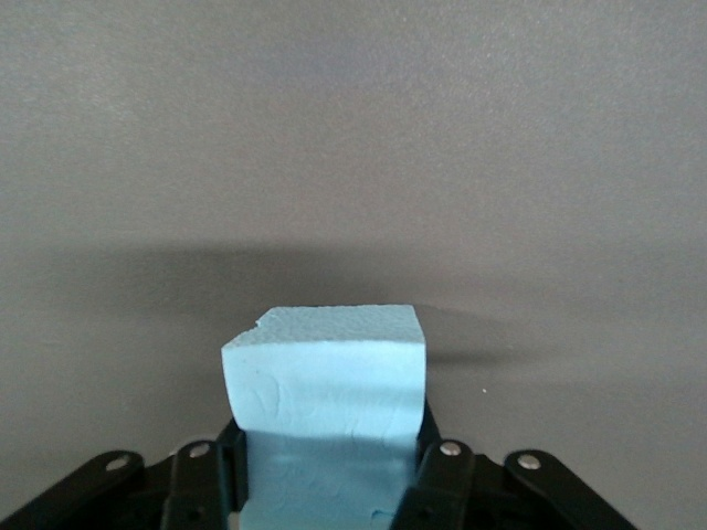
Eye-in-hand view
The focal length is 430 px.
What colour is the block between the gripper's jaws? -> Light blue
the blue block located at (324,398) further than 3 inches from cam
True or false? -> True.
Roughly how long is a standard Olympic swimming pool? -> A standard Olympic swimming pool is 50 metres long.
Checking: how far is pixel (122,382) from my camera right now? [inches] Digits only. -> 7.6
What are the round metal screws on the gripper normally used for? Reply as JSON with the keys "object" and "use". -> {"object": "screw", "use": "fastening parts together"}
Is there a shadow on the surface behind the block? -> Yes, there is a dark shadow on the surface behind it.
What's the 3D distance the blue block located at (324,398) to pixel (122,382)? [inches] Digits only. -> 4.8
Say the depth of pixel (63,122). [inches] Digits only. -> 6.7
